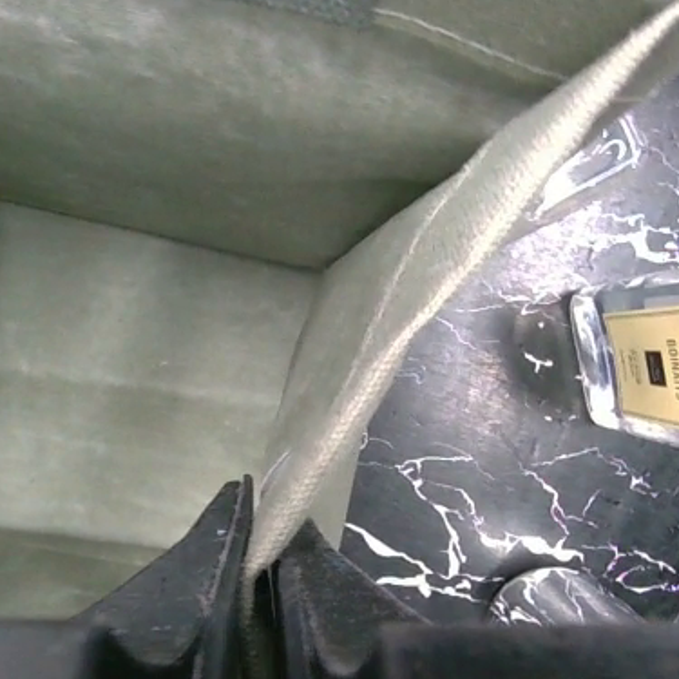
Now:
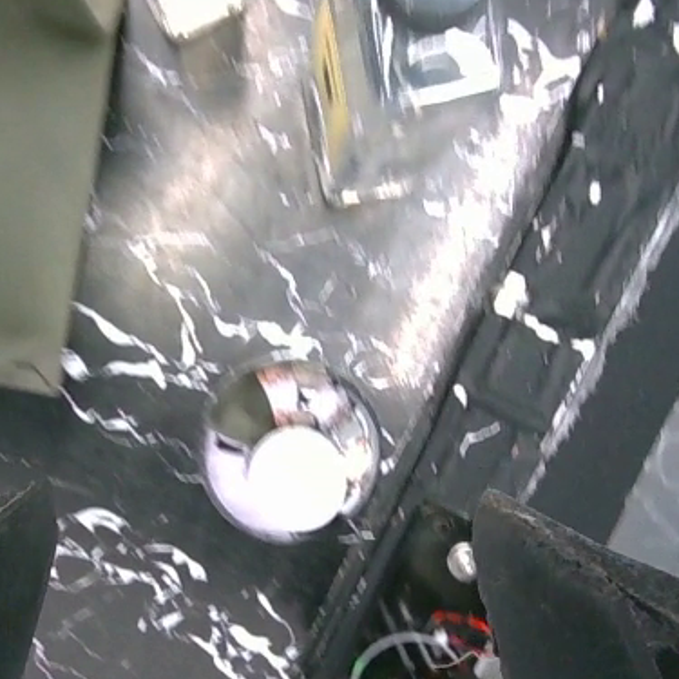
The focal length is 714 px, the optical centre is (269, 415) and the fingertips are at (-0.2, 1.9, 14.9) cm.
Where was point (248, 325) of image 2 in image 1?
[513, 540]
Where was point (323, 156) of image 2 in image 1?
[597, 391]
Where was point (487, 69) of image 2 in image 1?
out of view
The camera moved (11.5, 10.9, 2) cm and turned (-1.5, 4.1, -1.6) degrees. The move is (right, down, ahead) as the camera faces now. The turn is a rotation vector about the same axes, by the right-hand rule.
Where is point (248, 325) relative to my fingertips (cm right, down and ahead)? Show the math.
Same point in image 1: (513, 540)
Lens distortion: small
With the camera's turn undone = (513, 540) rotated by (1.5, -4.1, 1.6) degrees = (453, 524)
Disparity in x = 453 - 248 = 205 px
Pixels from centre = 453 - 269 = 184 px
Depth = (focal length * move right - pixels from centre * move ahead) / disparity = (714 * 11.5 - 184 * 2) / 205 = (8211 - 368) / 205 = 7843 / 205 = 38.3 cm
Right of the camera = (x - centre x) * depth / focal length = (248 - 269) * 38.3 / 714 = -1.1 cm
Down from the camera = (y - centre y) * depth / focal length = (325 - 415) * 38.3 / 714 = -4.8 cm
Offset = (right, down, depth) - fingertips = (-1.1, -4.8, 38.3) - (-0.2, 1.9, 14.9) = (-0.9, -6.7, 23.4) cm
Between the fingers? no
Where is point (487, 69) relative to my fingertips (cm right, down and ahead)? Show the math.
Same point in image 1: out of view, so can't triangulate
Estimated depth: about 21.1 cm
Right of the camera: about 6.6 cm
Down from the camera: about -10.4 cm
Offset = (right, down, depth) - fingertips = (6.6, -10.4, 21.1) - (-0.2, 1.9, 14.9) = (6.8, -12.3, 6.2) cm
Between the fingers? no
